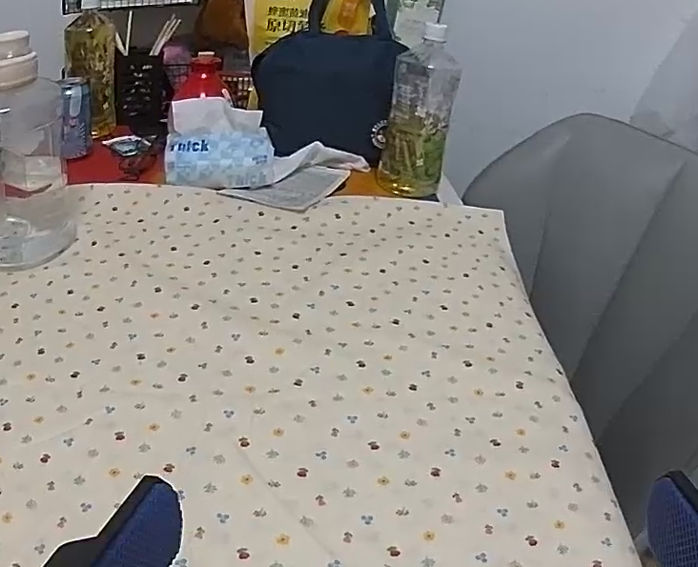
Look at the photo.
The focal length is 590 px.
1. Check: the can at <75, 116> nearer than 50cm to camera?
No.
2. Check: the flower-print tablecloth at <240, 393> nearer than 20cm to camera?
No.
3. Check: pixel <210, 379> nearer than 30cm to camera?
No.
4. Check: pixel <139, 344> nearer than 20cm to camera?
No.
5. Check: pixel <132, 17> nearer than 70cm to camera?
No.
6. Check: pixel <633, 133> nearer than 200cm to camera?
Yes.
